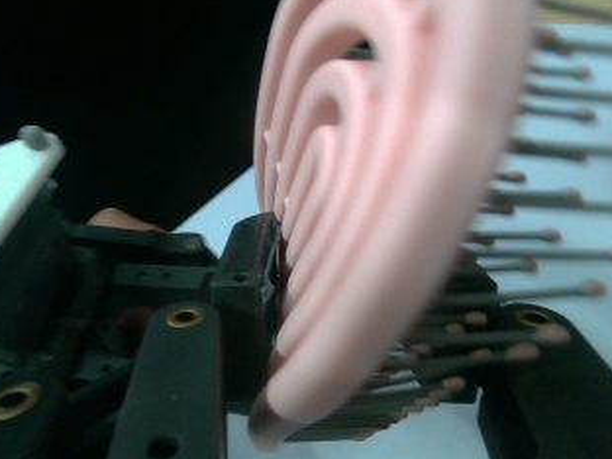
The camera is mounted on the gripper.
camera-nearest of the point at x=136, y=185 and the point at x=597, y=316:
the point at x=597, y=316
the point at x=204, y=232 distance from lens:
43.4 centimetres
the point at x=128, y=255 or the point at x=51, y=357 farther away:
the point at x=128, y=255
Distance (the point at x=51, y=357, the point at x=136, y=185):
98.9 centimetres
